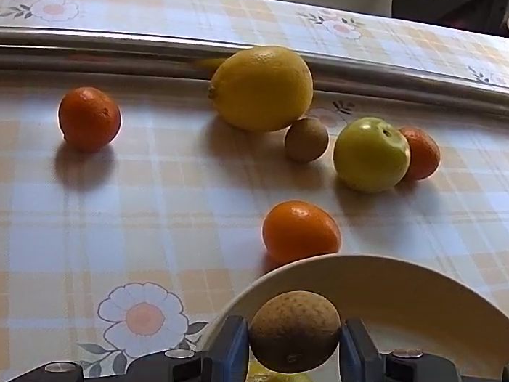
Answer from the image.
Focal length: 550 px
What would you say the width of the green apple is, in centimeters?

4.6 cm.

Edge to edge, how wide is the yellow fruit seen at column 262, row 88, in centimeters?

6.3 cm.

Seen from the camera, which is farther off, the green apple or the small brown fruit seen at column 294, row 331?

The green apple.

